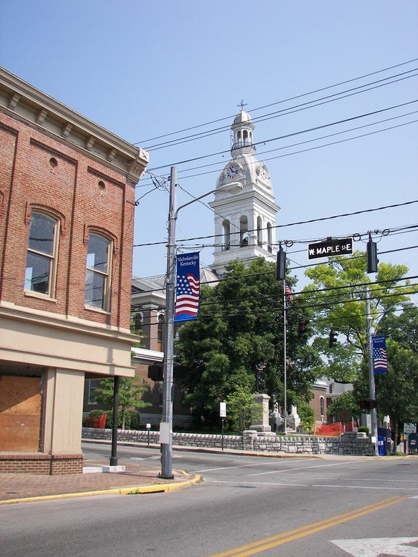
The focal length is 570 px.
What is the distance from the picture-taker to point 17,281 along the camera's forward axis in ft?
51.1

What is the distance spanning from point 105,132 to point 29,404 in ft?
29.0

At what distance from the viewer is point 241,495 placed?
13.1 metres

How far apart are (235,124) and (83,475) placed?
43.5 feet

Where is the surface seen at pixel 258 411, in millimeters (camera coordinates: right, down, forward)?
(3205, 8553, 36906)

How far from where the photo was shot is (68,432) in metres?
16.3

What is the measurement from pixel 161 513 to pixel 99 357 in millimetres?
8090

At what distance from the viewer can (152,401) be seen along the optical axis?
4819 centimetres

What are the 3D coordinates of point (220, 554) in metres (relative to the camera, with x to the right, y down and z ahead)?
(0.13, 3.34, 6.94)

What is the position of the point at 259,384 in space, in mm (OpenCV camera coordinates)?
(3917, 8195, 44469)

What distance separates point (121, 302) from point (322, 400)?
62.9 metres

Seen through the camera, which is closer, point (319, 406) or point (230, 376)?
point (230, 376)

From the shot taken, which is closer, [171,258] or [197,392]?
[171,258]

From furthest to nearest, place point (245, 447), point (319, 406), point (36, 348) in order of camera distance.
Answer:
point (319, 406) > point (245, 447) > point (36, 348)

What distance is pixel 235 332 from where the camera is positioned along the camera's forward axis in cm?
4412

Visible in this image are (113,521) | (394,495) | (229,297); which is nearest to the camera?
(113,521)

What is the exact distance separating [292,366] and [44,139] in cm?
3355

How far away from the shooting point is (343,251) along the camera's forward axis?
17.3m

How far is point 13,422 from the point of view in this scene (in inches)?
613

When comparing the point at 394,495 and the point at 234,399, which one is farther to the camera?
the point at 234,399

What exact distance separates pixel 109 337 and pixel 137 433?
19.0m

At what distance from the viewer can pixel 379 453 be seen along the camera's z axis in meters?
34.8

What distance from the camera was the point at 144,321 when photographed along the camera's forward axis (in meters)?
56.9
